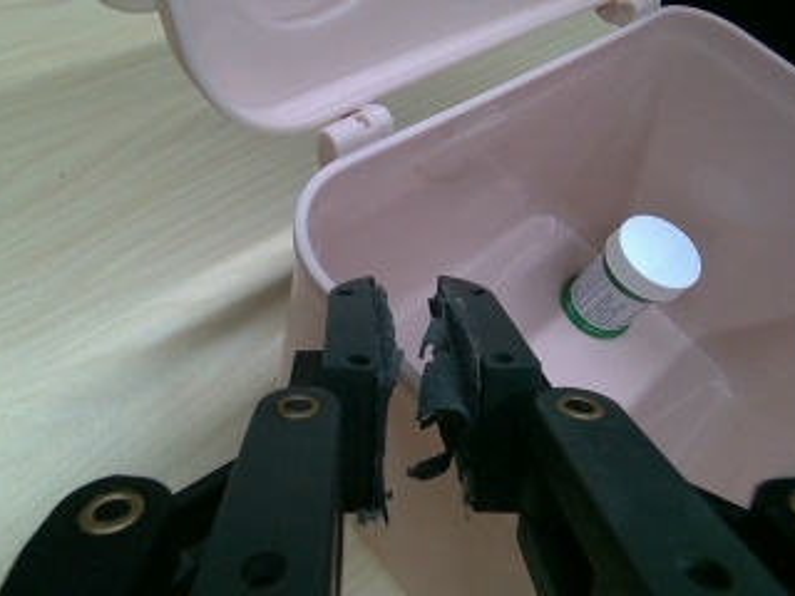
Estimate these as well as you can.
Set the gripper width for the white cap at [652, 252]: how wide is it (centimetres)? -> It measures about 3.8 cm.
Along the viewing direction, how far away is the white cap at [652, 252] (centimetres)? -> I'd say 24.0 cm.
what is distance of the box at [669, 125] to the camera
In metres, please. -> Roughly 0.245 m from the viewpoint.
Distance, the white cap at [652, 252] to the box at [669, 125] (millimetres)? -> Around 60 mm, point to point.
